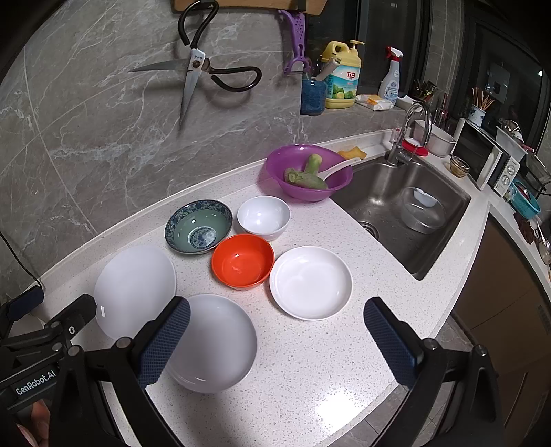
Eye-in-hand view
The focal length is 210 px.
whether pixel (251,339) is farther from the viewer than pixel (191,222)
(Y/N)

N.

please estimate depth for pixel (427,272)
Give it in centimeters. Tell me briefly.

In camera coordinates, pixel (427,272) has a depth of 39.0 cm.

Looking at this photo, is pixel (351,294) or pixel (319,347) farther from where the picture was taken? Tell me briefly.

Between pixel (351,294) and pixel (319,347), the greater distance from the camera belongs to pixel (351,294).

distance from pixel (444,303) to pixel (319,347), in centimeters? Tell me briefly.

Measured in 3D, the distance from pixel (444,303) to pixel (319,347) is 30.7 cm.

